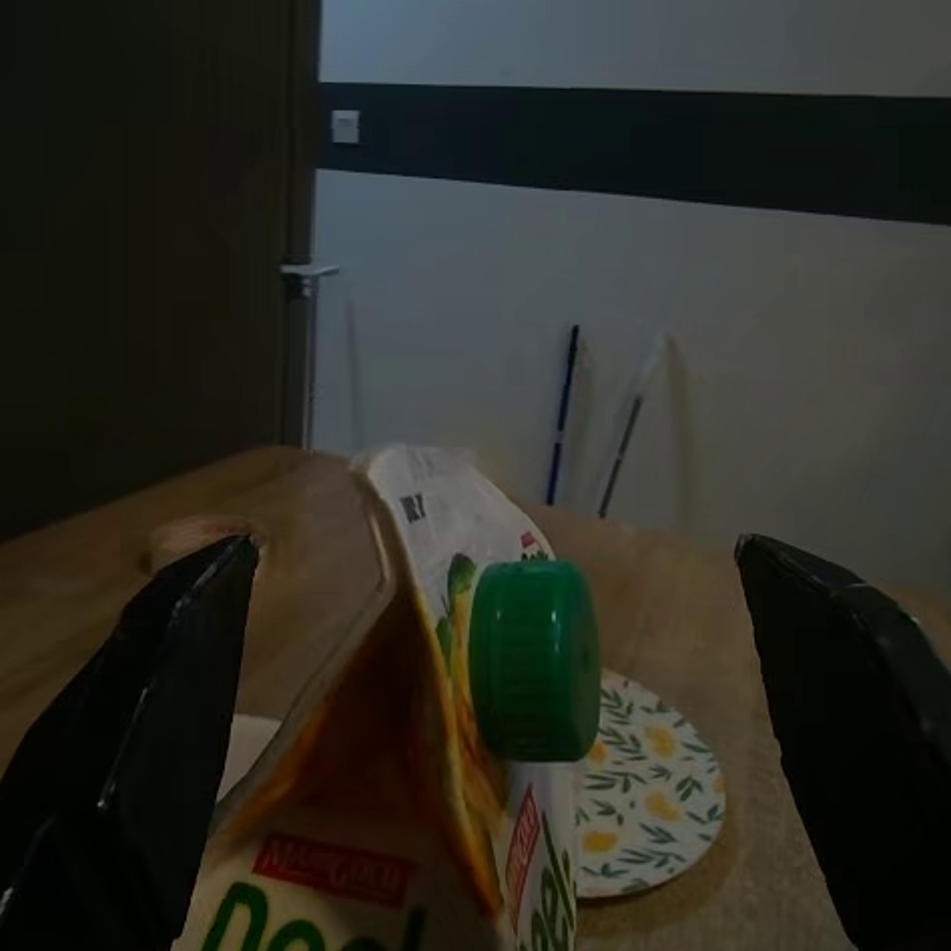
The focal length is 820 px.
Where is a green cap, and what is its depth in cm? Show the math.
Pixel: (532, 630)
Opposite edges: (534, 560), (534, 759)
Apparent size = 759 - 560 = 199 px
True size ≈ 2.6 cm
Distance from the camera = focal length × true size / apparent size = 820 × 2.6 / 199 = 10.7 cm
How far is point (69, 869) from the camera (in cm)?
6.2
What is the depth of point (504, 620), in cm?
10.6
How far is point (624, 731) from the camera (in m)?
0.439
